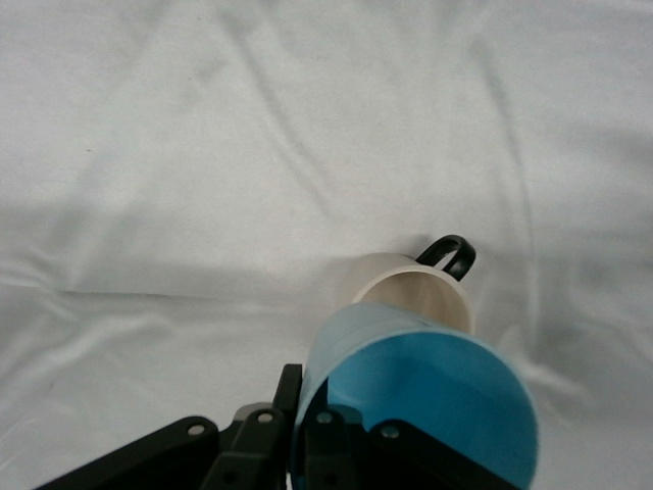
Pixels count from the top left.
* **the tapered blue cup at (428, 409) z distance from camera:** 18.4 centimetres
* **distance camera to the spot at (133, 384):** 35.6 centimetres
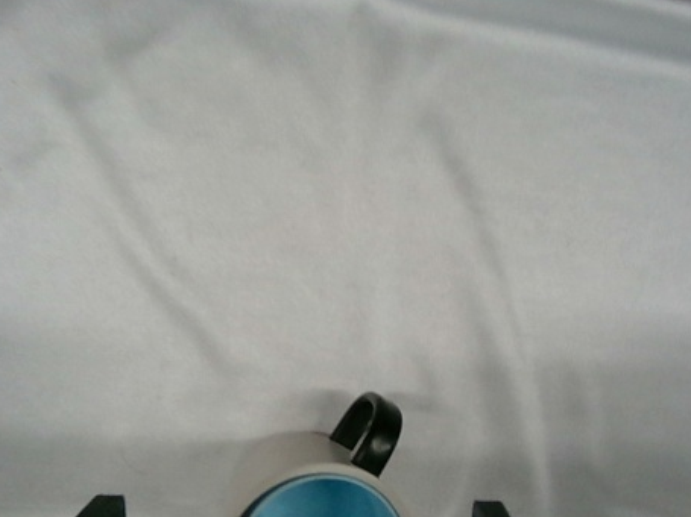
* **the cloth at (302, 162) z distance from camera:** 33.5 centimetres
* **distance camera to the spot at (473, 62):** 35.5 centimetres
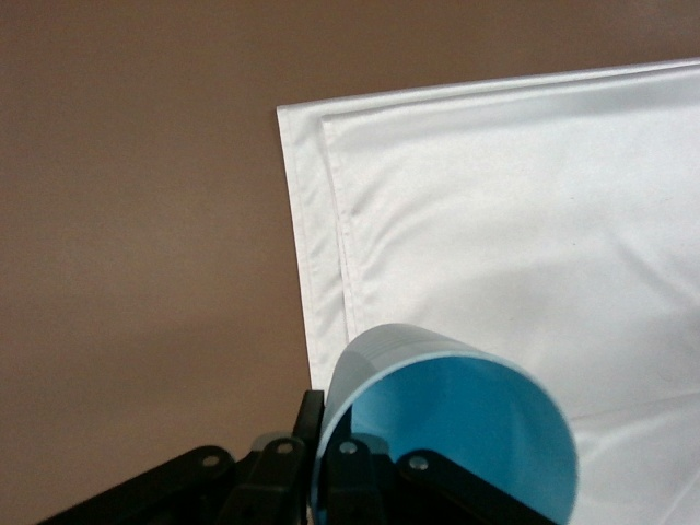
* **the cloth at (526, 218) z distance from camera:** 43.6 centimetres
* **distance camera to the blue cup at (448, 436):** 18.8 centimetres
